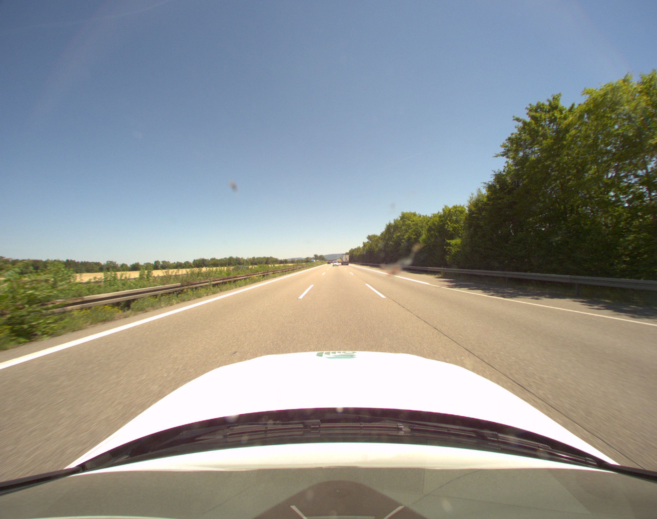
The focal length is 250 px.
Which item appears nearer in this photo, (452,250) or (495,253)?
(495,253)

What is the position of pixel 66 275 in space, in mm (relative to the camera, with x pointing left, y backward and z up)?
(7869, -7266, -519)

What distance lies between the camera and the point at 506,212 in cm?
1601

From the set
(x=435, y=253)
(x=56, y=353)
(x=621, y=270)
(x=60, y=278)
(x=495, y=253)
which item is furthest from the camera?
(x=435, y=253)

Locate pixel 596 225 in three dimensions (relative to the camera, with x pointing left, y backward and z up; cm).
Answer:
(-1193, -1116, 146)

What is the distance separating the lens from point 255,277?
1919cm

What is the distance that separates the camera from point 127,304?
8101 mm

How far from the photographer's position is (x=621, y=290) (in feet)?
31.9

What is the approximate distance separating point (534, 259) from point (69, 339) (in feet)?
61.5

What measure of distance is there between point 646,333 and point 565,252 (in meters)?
9.37

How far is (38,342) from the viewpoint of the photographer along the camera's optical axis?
16.0 ft

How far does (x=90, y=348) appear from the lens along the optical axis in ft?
14.6

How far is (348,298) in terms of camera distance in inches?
392

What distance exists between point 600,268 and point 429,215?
2826 centimetres

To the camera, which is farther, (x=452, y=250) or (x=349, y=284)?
(x=452, y=250)

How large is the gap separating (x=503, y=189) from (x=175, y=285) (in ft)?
64.8

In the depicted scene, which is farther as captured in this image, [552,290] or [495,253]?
[495,253]

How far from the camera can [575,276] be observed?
39.6 ft

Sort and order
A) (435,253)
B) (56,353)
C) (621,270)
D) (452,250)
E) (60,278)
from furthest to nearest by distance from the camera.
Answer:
(435,253), (452,250), (621,270), (60,278), (56,353)

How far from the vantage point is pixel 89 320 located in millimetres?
6487

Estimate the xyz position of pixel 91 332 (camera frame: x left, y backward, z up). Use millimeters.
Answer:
(5499, -5595, -1667)

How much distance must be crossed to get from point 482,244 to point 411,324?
1482 cm

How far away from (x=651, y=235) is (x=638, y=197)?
4.82 ft
